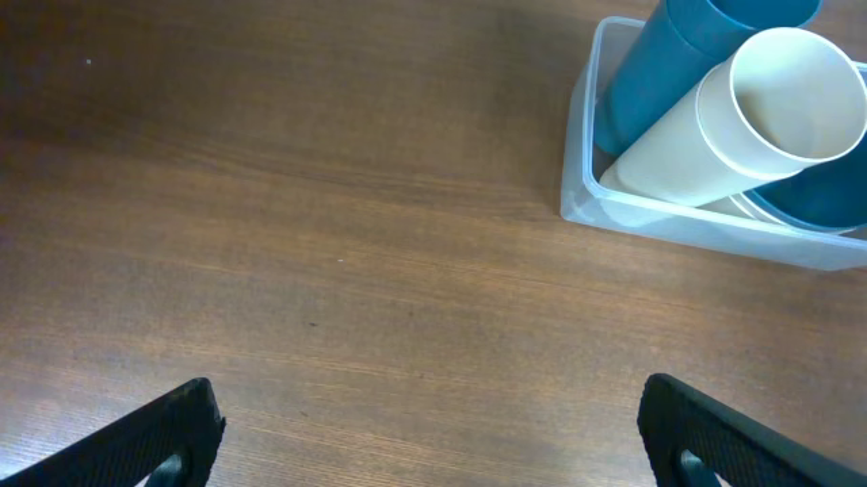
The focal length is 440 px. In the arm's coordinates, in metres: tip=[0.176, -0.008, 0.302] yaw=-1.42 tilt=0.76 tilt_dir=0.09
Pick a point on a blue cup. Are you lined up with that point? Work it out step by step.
Blue cup: at (696, 31)
Spot straight below the gripper: (409, 386)
Offset right in the image ≈ 0.188 m
Offset up in the image ≈ 0.236 m
Image right, in the arm's axes = (cos(yaw), sin(yaw)) = (cos(-1.42), sin(-1.42)) = (0.150, -0.989)
Image up, in the arm's axes = (-sin(yaw), cos(yaw)) = (0.989, 0.150)
Move = offset right × image right + offset up × image up = 0.188 × (0.150, -0.989) + 0.236 × (0.989, 0.150) = (0.262, -0.151) m
Target = tip + move = (0.176, -0.008) + (0.262, -0.151) = (0.438, -0.159) m
Length of the move = √(0.262² + (-0.151)²) = 0.302 m
Lined up (within 0.02 m)? 0.302 ≥ 0.02, so no
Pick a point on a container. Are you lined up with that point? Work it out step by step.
Container: at (600, 207)
Spot straight below the gripper: (409, 386)
Offset right in the image ≈ 0.164 m
Offset up in the image ≈ 0.154 m
Image right, in the arm's axes = (cos(yaw), sin(yaw)) = (cos(-1.42), sin(-1.42)) = (0.150, -0.989)
Image up, in the arm's axes = (-sin(yaw), cos(yaw)) = (0.989, 0.150)
Move = offset right × image right + offset up × image up = 0.164 × (0.150, -0.989) + 0.154 × (0.989, 0.150) = (0.177, -0.139) m
Target = tip + move = (0.176, -0.008) + (0.177, -0.139) = (0.353, -0.147) m
Length of the move = √(0.177² + (-0.139)²) = 0.225 m
Lined up (within 0.02 m)? 0.225 ≥ 0.02, so no
